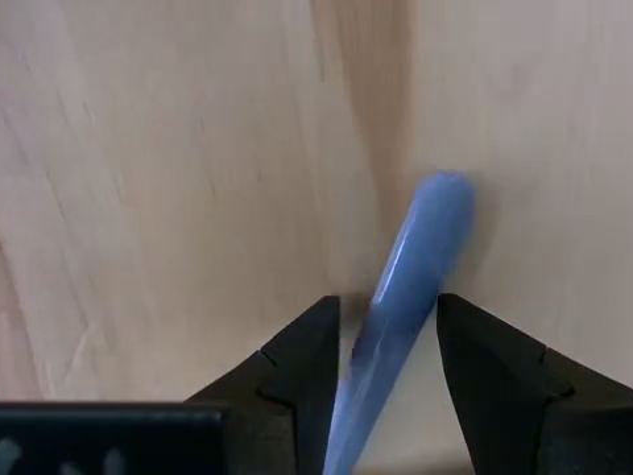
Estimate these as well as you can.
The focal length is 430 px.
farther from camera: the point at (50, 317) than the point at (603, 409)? Yep.
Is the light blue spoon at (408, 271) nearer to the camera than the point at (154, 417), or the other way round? The point at (154, 417).
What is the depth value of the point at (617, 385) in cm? 5.9 cm.
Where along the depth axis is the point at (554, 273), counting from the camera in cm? 11.3 cm.
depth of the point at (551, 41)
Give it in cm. 9.9 cm.
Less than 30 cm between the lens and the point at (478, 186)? Yep.
